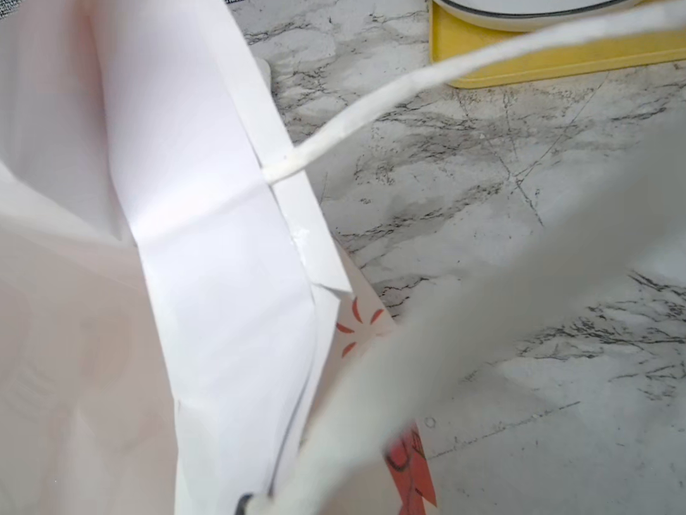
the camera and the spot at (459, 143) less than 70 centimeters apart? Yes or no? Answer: yes
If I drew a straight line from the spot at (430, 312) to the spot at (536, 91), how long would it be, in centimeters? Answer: approx 19.0 centimeters
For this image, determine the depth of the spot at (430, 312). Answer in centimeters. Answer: It's roughly 29.3 centimeters from the lens.
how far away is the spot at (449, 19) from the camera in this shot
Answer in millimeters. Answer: Depth: 417 millimeters.
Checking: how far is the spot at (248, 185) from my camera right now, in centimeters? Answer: 10.0 centimeters or so.
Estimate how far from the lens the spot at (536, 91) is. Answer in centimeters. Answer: Approximately 36.6 centimeters.
